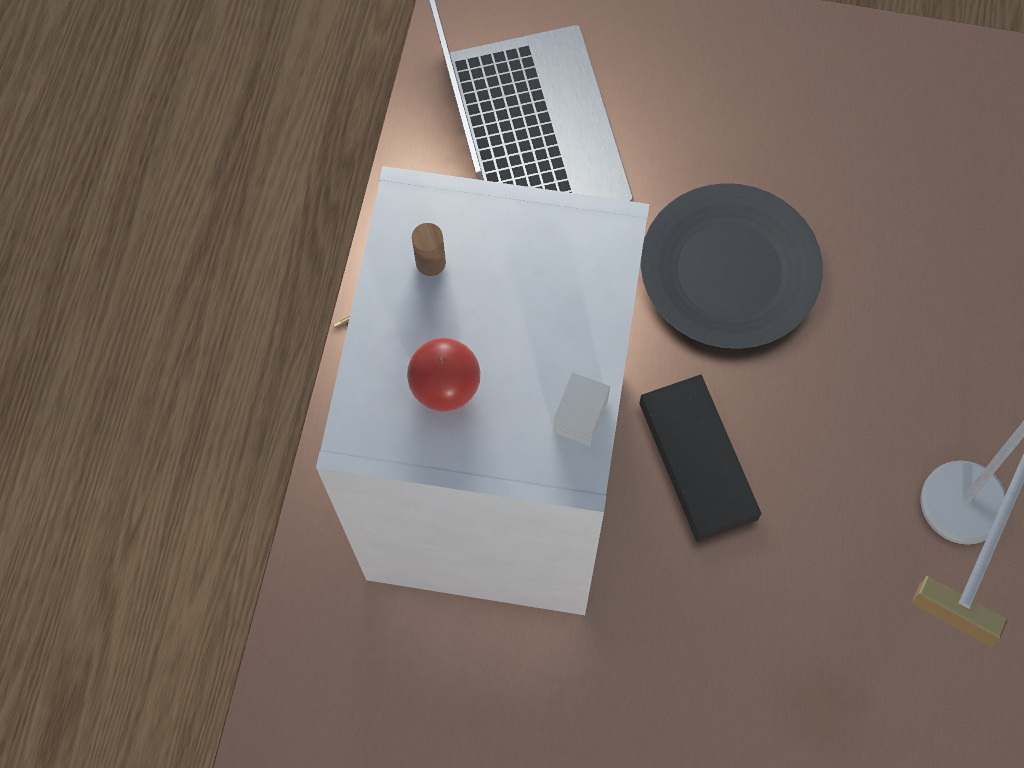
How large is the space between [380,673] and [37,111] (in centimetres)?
169.9

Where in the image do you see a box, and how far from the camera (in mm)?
(699, 458), 1914 mm

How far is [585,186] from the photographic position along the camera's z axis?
208.0cm

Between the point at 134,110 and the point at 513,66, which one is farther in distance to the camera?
the point at 134,110

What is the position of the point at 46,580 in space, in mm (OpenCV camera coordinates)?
(-846, 357, 2688)

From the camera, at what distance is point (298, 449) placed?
1.96 metres

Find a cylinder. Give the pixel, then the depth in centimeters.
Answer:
(429, 249), 145.9 centimeters

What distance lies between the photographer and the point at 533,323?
4.902 ft

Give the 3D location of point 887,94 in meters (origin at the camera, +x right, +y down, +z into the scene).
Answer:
(0.544, -0.419, 2.142)

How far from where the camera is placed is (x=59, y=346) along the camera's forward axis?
284.9cm

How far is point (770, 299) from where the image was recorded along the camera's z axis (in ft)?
6.64

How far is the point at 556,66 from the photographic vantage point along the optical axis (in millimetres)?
2149

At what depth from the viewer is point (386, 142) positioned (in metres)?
2.12

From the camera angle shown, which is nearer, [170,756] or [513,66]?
[513,66]

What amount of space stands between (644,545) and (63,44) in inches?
73.17

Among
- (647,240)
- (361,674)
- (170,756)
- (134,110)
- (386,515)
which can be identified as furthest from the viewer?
(134,110)

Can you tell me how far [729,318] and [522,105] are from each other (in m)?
0.43

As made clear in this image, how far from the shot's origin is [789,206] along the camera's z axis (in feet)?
6.74

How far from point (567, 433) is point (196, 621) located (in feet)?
4.66
